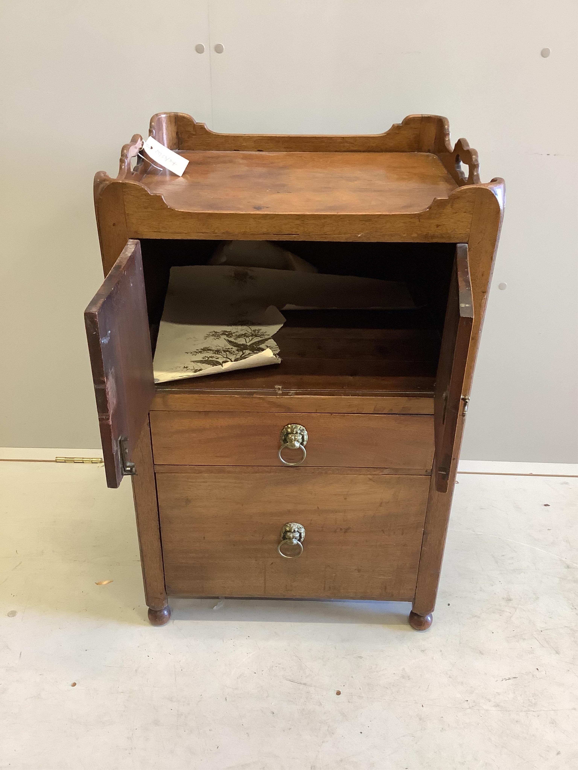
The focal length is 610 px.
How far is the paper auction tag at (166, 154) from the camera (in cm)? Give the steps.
Endpoints: (144, 143), (185, 169)
Actual size ≈ 8.3 cm
Size in the image = √((185 - 144)² + (169 - 143)²) = 49 px
Distance = focal length × actual size / size in the image = 610 × 8.3 / 49 = 103.3 cm
